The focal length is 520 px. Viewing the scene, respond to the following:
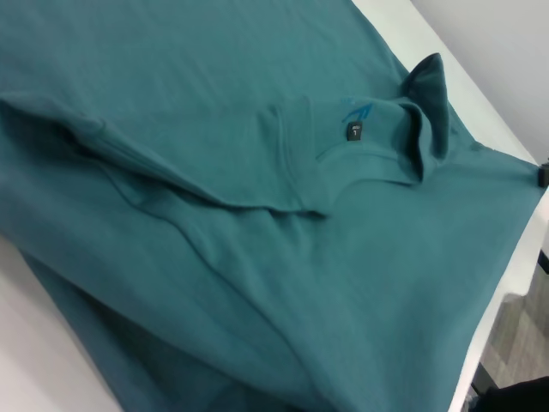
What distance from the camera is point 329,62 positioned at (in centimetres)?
48.8

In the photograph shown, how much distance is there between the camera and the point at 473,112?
2.408ft

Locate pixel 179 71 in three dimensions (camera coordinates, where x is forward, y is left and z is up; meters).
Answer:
(0.326, 0.055, 0.086)

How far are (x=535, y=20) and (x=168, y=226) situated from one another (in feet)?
2.56

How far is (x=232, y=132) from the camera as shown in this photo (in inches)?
12.82

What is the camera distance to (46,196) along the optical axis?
8.32 inches

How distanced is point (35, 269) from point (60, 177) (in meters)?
0.04

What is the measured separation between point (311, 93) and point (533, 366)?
2.15m

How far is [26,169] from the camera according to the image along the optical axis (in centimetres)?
21.4

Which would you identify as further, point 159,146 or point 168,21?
point 168,21

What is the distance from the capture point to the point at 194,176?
27.7 cm

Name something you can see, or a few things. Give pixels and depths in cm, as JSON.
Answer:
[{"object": "floor", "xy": [515, 336], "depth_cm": 220.6}]

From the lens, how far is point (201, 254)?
244 mm

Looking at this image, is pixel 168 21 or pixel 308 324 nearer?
pixel 308 324

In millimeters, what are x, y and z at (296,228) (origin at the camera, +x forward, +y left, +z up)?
(314, -17, -11)

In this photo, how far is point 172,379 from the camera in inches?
8.47

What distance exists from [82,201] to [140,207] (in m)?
0.03

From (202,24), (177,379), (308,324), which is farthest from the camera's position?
(202,24)
